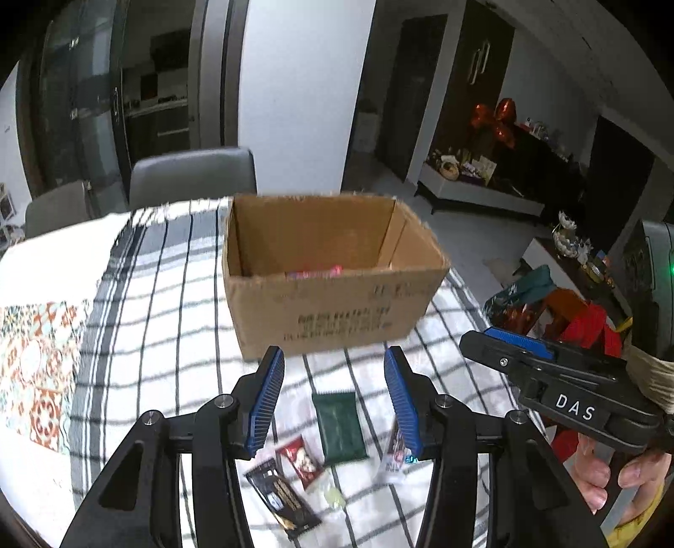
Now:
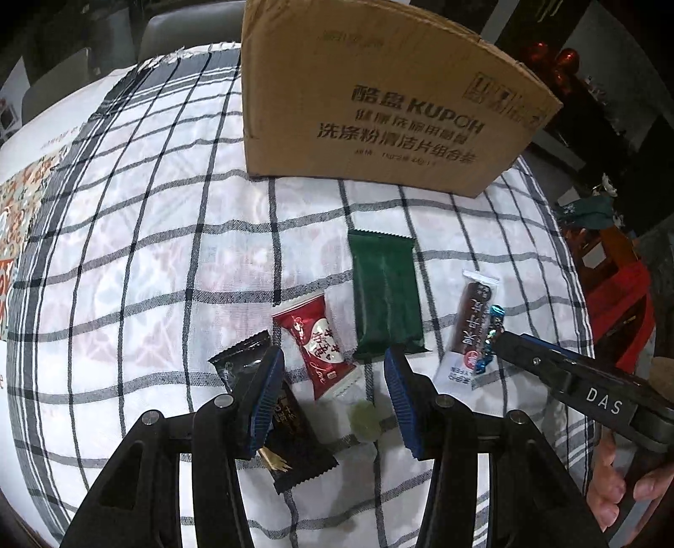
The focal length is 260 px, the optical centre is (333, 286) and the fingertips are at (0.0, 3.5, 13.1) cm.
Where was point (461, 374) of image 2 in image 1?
[393, 466]
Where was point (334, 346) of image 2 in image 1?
[311, 462]
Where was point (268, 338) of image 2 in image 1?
[274, 461]
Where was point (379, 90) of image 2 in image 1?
[314, 314]
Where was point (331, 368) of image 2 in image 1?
[310, 474]
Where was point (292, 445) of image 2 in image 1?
[295, 514]
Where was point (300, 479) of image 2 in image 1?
[301, 532]
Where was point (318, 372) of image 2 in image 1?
[303, 476]
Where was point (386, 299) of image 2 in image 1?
[338, 433]
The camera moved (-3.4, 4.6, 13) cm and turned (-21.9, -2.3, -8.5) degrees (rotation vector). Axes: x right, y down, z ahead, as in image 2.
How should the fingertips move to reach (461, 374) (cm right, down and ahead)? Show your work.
Same point in image 1: (393, 466)
Lens distortion: too large to triangulate
Estimated depth ≈ 15.5 cm
Right of the camera ≈ 8.8 cm
Down from the camera ≈ 6.0 cm
From the fingertips = (right, down, depth) - fingertips = (8.8, 6.0, 15.5) - (0.0, 3.5, 13.1) = (8.8, 2.5, 2.4) cm
Is that point where the fingertips would close? no
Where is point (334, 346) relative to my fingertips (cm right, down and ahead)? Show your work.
Same point in image 1: (311, 462)
Lens distortion: too large to triangulate
Estimated depth ≈ 14.5 cm
Right of the camera = (x - centre x) * depth / focal length = (334 - 333) * 14.5 / 260 = 0.1 cm
Down from the camera = (y - centre y) * depth / focal length = (346 - 286) * 14.5 / 260 = 3.3 cm
From the fingertips = (right, down, depth) - fingertips = (0.1, 3.3, 14.5) - (0.0, 3.5, 13.1) = (0.1, -0.2, 1.4) cm
Is that point where the fingertips would close? maybe
